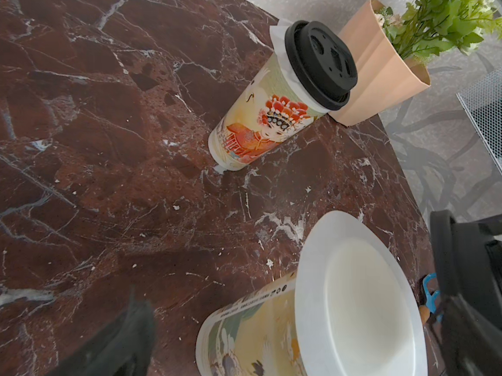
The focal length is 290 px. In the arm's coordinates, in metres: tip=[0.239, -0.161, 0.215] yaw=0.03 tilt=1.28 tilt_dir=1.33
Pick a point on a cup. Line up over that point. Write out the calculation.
Cup: pixel (306, 78)
Going straight down, the gripper lands at: (101, 372)
Offset right in the picture ≈ 0.043 m
Offset up in the picture ≈ 0.189 m
Picture right, in the arm's axes = (cos(yaw), sin(yaw)) = (cos(0.03), sin(0.03)) = (1.000, 0.030)
Picture up, in the arm's axes = (-sin(yaw), cos(yaw)) = (-0.030, 1.000)
Move = offset right × picture right + offset up × picture up = 0.043 × (1.000, 0.030) + 0.189 × (-0.030, 1.000) = (0.037, 0.190) m
New position = tip + move = (0.239, -0.161) + (0.037, 0.190) = (0.276, 0.029) m
Length of the move = √(0.037² + 0.190²) = 0.194 m
Lined up before moving (within 0.02 m)? 0.194 ≥ 0.02, so no
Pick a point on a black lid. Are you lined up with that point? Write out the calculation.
Black lid: pixel (318, 53)
Going straight down, the gripper lands at: (101, 372)
Offset right in the picture ≈ 0.042 m
Offset up in the picture ≈ 0.208 m
Picture right, in the arm's axes = (cos(yaw), sin(yaw)) = (cos(0.03), sin(0.03)) = (1.000, 0.030)
Picture up, in the arm's axes = (-sin(yaw), cos(yaw)) = (-0.030, 1.000)
Move = offset right × picture right + offset up × picture up = 0.042 × (1.000, 0.030) + 0.208 × (-0.030, 1.000) = (0.036, 0.209) m
New position = tip + move = (0.239, -0.161) + (0.036, 0.209) = (0.275, 0.048) m
Length of the move = √(0.036² + 0.209²) = 0.212 m
Lined up (within 0.02 m)? 0.212 ≥ 0.02, so no
